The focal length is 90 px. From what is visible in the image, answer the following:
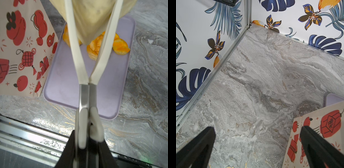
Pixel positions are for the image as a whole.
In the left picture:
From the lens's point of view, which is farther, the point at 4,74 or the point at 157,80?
the point at 157,80

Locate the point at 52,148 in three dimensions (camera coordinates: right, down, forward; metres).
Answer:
(-0.105, 0.202, 0.321)

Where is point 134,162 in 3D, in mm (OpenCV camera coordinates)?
(166, 236, 303)

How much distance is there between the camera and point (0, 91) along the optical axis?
0.622 ft

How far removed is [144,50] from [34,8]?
0.376 m

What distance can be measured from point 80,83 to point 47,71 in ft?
1.009

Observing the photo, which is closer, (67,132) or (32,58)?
(32,58)

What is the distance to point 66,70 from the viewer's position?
0.356 m

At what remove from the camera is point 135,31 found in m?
0.369

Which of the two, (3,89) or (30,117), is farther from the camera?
(30,117)

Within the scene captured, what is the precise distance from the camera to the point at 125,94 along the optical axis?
335mm

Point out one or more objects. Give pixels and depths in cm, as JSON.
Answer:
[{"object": "knotted bun", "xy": [93, 49], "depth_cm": 32.1}, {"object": "twisted loaf", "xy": [120, 45], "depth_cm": 33.4}]

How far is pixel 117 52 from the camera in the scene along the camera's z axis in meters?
0.347

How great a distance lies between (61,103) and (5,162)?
243mm

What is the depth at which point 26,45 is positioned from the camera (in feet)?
0.722

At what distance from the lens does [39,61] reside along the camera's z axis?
0.927 ft

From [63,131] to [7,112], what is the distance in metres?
0.213

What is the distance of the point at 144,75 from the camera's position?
34.2 centimetres
